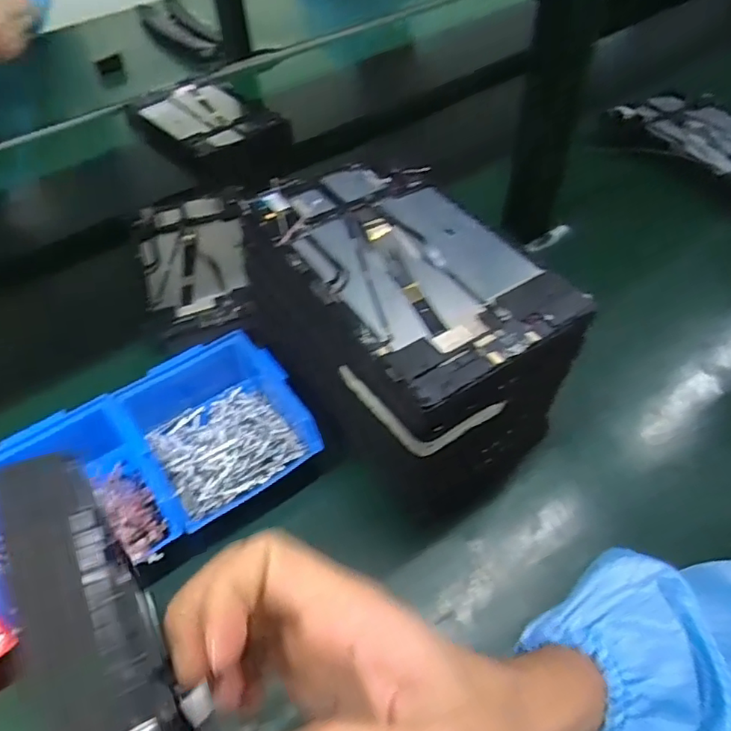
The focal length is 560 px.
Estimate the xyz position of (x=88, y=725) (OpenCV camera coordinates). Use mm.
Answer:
(-77, 99, 156)

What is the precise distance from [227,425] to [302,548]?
0.313 m

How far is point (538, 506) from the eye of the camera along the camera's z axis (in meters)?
0.462

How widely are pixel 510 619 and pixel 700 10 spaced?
130.6 cm

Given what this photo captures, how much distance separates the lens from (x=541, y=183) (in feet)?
1.926

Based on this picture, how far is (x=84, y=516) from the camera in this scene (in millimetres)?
189

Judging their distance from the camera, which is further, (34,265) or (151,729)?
(34,265)

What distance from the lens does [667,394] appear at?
3.023 ft

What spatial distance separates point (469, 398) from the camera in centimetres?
35.6

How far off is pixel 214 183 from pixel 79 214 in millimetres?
898

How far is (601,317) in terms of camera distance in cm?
100.8

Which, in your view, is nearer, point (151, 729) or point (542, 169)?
point (151, 729)

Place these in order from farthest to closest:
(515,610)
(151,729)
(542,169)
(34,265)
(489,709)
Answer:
(34,265)
(542,169)
(515,610)
(489,709)
(151,729)

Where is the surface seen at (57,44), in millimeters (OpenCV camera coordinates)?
(-609, -636, 1116)

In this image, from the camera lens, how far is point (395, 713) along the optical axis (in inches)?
6.91

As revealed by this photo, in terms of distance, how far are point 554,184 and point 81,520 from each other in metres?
0.556

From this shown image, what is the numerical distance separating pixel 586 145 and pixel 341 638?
0.863m

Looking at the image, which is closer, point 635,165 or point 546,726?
point 546,726

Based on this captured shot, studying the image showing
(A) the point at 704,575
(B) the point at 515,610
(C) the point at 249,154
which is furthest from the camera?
(C) the point at 249,154

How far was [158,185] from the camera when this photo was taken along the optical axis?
1487mm

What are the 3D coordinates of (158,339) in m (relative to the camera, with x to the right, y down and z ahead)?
(-0.217, -0.027, 0.589)

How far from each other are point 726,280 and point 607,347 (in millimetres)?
332

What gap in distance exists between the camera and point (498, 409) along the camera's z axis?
0.378 metres
